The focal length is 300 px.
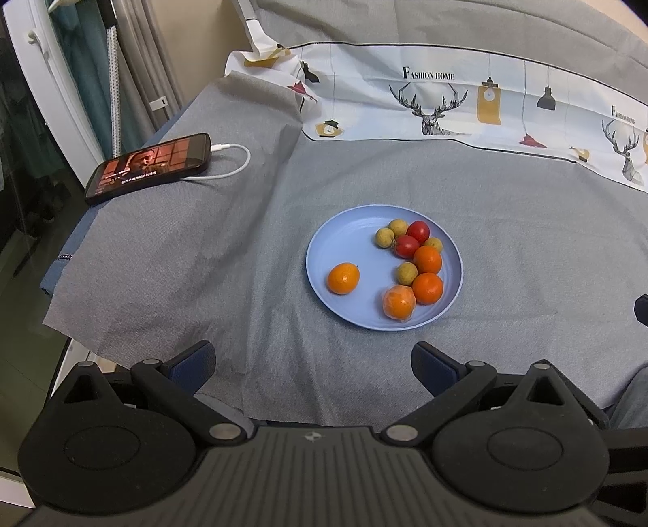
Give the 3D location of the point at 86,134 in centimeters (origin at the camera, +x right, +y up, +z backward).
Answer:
(-72.4, 43.0, -67.0)

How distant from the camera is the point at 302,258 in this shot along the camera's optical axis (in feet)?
1.259

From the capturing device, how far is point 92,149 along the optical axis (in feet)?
2.360

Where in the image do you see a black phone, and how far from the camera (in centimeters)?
(148, 167), 28.0 centimeters

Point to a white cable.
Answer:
(249,158)

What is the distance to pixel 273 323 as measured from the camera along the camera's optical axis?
338mm

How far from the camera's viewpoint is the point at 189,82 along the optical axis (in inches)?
31.59

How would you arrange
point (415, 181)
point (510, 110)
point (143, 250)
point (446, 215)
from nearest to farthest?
point (143, 250) < point (446, 215) < point (415, 181) < point (510, 110)

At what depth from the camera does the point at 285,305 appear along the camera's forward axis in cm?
34.6

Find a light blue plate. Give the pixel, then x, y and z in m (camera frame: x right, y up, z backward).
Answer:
(344, 235), at (0.039, 0.047, -0.400)

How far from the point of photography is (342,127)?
0.602 meters

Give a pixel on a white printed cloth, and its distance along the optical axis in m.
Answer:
[478,101], 0.538 m

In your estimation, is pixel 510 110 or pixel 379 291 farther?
pixel 510 110

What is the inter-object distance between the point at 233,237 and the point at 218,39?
765 millimetres

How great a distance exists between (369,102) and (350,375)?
57.8 centimetres

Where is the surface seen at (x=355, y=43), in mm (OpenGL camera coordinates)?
(85, 480, -500)

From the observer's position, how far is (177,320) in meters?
0.235

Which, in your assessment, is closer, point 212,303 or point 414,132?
point 212,303

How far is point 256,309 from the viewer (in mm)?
353

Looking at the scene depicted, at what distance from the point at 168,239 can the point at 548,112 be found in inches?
32.09

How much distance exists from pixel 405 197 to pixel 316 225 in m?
0.153
